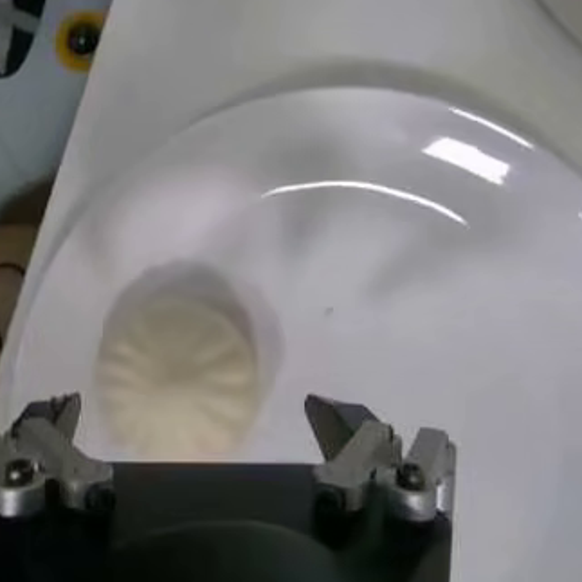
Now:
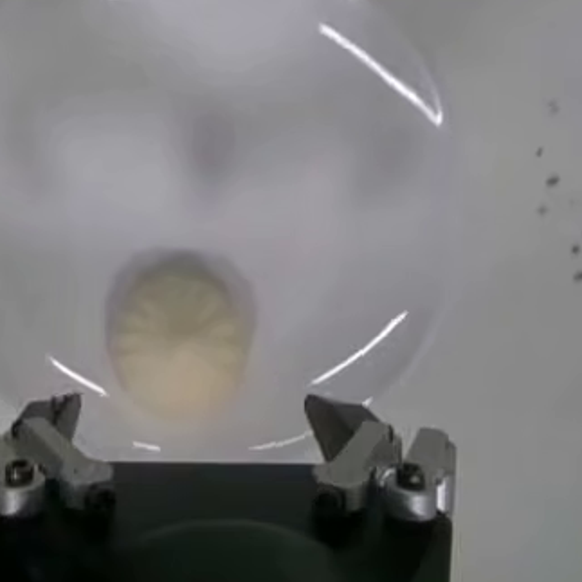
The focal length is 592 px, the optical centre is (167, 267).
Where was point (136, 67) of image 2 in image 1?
[292, 240]
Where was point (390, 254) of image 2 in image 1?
[569, 532]
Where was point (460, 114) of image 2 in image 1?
out of view
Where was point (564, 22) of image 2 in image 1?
out of view
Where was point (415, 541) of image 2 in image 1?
on the gripper
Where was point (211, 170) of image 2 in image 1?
[359, 378]
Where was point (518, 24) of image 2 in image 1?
out of view
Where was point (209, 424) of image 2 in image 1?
out of view
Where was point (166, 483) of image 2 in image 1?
on the gripper
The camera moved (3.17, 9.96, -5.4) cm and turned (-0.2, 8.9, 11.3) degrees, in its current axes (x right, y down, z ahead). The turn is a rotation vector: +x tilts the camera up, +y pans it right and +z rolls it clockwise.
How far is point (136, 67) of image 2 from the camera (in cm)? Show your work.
Same point in image 1: (292, 240)
Lens distortion: small
With the camera's turn undone = (292, 240) rotated by (0.2, -8.9, -11.3) degrees = (191, 224)
Disparity in y = 224 - 67 = 157 px
Pixels from centre = 224 - 267 = -43 px
Depth = (focal length * move down - pixels from centre * move ahead) / disparity = (592 * 9.96 - (-43) * (-5.4)) / 157 = (5896.32 - 232.2) / 157 = 5664.12 / 157 = 36.1 cm
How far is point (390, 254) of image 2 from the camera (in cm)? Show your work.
Same point in image 1: (569, 532)
Lens distortion: small
With the camera's turn undone = (569, 532) rotated by (0.2, -8.9, -11.3) degrees = (485, 438)
Disparity in y = 438 - 254 = 184 px
Pixels from centre = 438 - 267 = 171 px
Depth = (focal length * move down - pixels from centre * move ahead) / disparity = (592 * 9.96 - 171 * (-5.4)) / 184 = (5896.32 - (-923.4)) / 184 = 6819.72 / 184 = 37.1 cm
